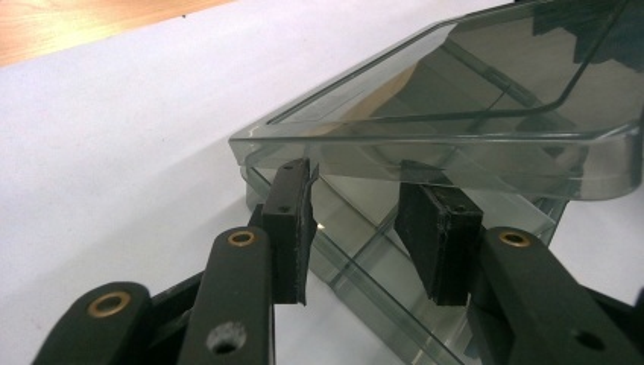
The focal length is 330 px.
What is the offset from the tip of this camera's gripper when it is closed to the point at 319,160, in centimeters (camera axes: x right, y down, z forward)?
(-1.1, -1.0, 0.4)

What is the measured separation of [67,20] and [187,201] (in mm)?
206

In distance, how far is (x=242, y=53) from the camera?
25.0cm

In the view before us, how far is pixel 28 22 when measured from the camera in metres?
0.247

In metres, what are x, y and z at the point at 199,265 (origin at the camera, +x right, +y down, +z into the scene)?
(-0.059, 0.040, 0.159)

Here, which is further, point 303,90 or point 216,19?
point 216,19

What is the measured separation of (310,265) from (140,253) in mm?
81

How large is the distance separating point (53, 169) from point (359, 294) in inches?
6.54

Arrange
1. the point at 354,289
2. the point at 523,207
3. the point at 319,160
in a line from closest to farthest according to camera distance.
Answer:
1. the point at 319,160
2. the point at 354,289
3. the point at 523,207

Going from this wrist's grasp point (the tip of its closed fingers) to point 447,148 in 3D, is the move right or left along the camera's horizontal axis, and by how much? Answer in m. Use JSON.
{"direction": "right", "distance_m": 0.020}

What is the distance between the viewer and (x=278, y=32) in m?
0.276

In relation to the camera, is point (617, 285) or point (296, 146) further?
point (617, 285)

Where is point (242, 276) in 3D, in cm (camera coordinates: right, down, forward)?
(-1.5, 1.8, 6.2)

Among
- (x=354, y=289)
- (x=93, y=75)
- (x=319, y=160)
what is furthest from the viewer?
(x=93, y=75)

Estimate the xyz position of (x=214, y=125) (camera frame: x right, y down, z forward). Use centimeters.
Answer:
(-6.7, -3.6, 20.7)

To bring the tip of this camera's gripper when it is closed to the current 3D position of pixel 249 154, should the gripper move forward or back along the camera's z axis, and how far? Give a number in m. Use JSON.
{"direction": "forward", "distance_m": 0.031}

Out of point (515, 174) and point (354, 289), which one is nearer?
point (515, 174)

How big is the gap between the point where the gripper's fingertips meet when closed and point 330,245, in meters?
0.035

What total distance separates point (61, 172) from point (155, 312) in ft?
0.492

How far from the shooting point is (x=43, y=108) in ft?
0.611

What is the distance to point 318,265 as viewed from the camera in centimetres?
15.9

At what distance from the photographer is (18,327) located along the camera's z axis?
0.130 meters

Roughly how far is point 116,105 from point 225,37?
0.334 ft

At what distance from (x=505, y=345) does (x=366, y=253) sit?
0.120 meters

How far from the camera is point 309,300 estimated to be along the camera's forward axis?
0.529 feet

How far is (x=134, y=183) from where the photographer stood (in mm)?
174

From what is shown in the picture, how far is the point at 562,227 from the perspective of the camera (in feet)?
0.746
